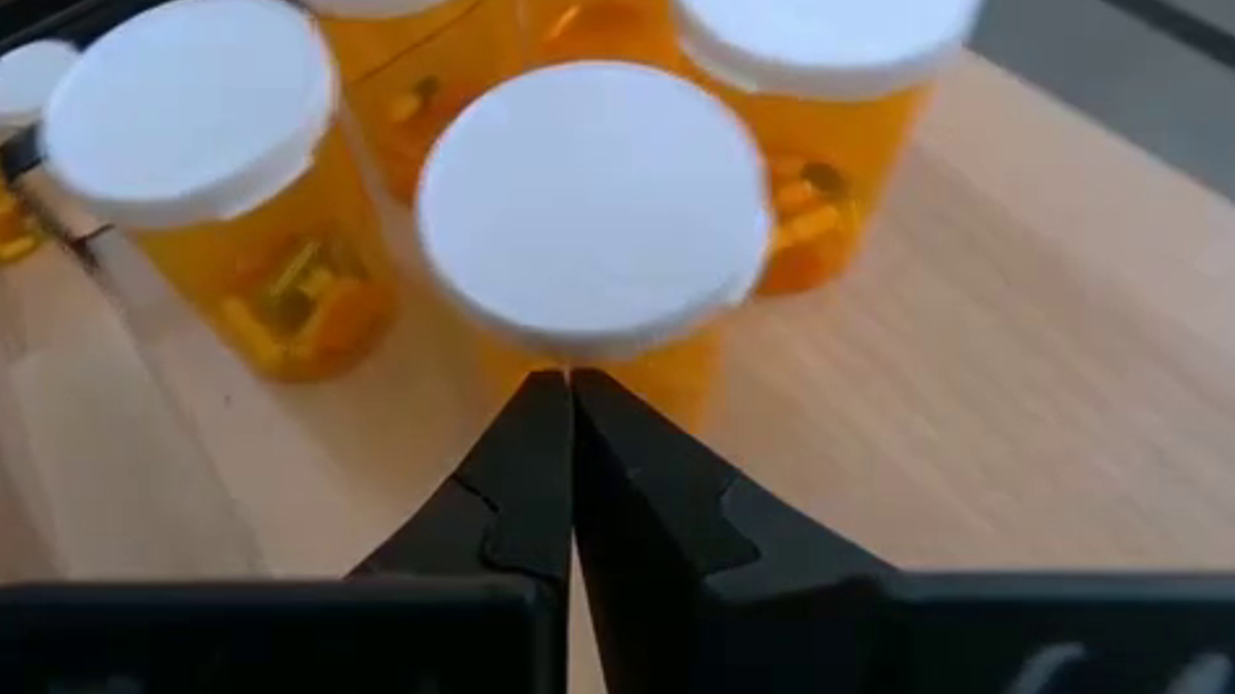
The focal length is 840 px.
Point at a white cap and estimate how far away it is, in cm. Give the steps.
Pixel: (594, 214)
Edge pixels: (435, 272), (752, 145)
Apparent size = √((752 − 435)² + (272 − 145)²) = 341 px
Physical size ≈ 4.5 cm
Distance = focal length × physical size ÷ apparent size = 840 × 4.5 ÷ 341 = 11.1 cm
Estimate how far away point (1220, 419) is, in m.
0.14
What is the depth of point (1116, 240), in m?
0.16
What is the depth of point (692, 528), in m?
0.07
